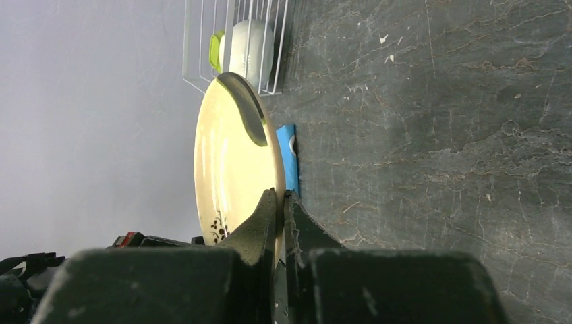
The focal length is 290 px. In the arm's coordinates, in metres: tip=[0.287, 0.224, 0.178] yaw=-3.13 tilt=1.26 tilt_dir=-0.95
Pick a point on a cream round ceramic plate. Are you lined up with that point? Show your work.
Cream round ceramic plate: at (239, 169)
Where the gripper would land, going straight down: (466, 184)
Error right in the image ~ -0.058 m
Error up in the image ~ 0.013 m
Image right, in the arm's axes = (cos(yaw), sin(yaw)) = (cos(-3.13), sin(-3.13)) = (-1.000, -0.012)
Image up, in the arm's axes = (-sin(yaw), cos(yaw)) = (0.012, -1.000)
Move = error right * image right + error up * image up = -0.058 * (-1.000, -0.012) + 0.013 * (0.012, -1.000) = (0.058, -0.012) m
Target = tip + move = (0.287, 0.224) + (0.058, -0.012) = (0.345, 0.212) m
Length of the move = sqrt(0.058**2 + (-0.012)**2) = 0.059 m
Lined up (within 0.02 m)? 0.059 >= 0.02, so no
